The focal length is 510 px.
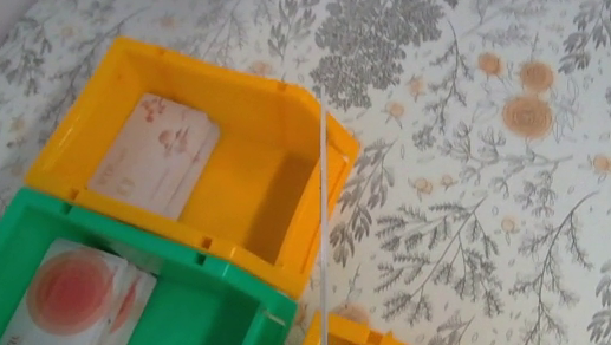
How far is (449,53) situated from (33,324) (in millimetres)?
369

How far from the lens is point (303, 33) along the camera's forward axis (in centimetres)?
44.9

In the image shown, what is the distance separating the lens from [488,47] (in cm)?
43.6

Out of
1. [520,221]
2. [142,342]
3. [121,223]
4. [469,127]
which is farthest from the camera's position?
[469,127]

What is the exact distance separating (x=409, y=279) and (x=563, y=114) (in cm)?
18.8

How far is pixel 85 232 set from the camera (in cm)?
31.3

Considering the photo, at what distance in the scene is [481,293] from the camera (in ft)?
1.15

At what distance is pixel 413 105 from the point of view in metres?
0.42

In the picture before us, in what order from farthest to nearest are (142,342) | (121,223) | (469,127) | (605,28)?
1. (605,28)
2. (469,127)
3. (142,342)
4. (121,223)

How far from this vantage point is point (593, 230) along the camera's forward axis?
14.39 inches

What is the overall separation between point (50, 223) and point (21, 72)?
0.19m

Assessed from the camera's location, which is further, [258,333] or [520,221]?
[520,221]

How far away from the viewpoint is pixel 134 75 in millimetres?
369

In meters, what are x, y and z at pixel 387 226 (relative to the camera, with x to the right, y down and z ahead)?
(0.060, 0.040, 0.374)

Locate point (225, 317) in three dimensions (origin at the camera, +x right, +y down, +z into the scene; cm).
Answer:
(-5.4, 9.9, 34.5)

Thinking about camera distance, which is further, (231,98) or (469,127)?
(469,127)

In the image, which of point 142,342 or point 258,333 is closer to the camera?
point 258,333

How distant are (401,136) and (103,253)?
9.19 inches

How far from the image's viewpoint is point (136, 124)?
0.38 metres

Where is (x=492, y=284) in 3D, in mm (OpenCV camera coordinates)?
(131, 79, 353)

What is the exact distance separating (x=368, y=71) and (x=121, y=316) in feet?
0.88

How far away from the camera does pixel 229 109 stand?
1.210ft

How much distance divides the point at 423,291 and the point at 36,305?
254 millimetres
